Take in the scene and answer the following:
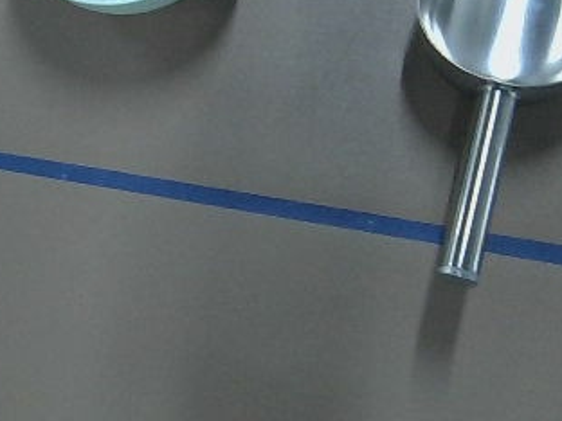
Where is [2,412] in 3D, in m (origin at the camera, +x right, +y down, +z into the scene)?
(-0.149, 0.109, 0.437)

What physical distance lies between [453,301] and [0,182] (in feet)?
0.835

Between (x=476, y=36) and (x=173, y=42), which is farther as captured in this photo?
(x=173, y=42)

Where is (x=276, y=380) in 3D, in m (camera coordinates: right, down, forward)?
(-0.003, 0.088, 0.431)

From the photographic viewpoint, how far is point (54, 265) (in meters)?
0.450

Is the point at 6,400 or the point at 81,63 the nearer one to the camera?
the point at 6,400

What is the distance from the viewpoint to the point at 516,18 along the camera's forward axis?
41.0 centimetres

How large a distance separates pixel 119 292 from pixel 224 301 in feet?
0.187

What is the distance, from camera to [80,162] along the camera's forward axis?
1.508 ft

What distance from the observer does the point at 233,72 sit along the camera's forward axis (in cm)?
46.2

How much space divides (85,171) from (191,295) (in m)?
0.093

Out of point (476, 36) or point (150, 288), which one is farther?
point (150, 288)

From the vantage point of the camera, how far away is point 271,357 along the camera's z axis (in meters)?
0.433

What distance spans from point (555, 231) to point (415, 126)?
88 millimetres

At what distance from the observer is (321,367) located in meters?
0.431

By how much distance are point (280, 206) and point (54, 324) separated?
0.138 metres

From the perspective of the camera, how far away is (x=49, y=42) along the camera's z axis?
473mm

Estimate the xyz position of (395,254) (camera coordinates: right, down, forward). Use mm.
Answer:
(59, 23, 439)

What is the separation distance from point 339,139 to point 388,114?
2.9cm

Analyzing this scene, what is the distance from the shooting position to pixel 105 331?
0.441 meters

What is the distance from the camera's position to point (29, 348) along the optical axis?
442 mm
